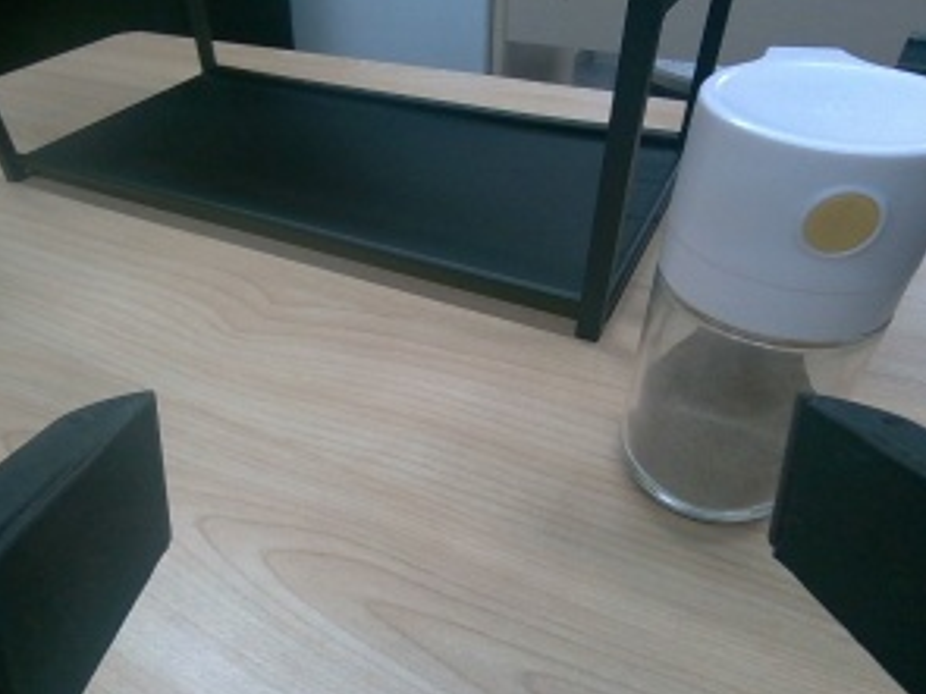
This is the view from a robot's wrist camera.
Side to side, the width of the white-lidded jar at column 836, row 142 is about 5 centimetres.
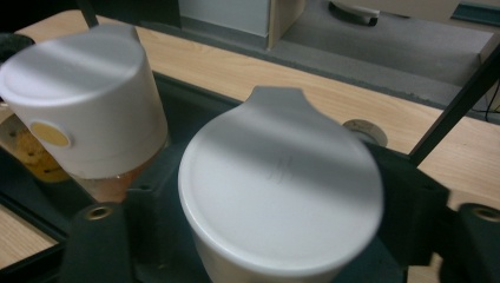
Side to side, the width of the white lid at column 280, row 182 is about 6 centimetres.
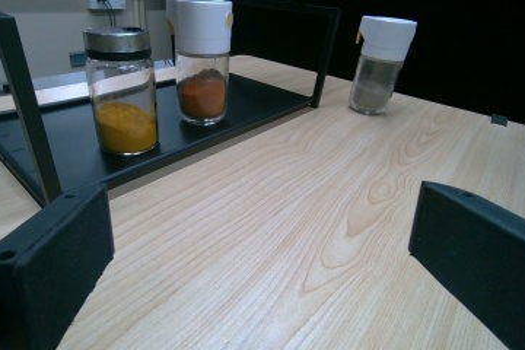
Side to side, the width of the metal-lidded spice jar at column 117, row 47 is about 6 centimetres.
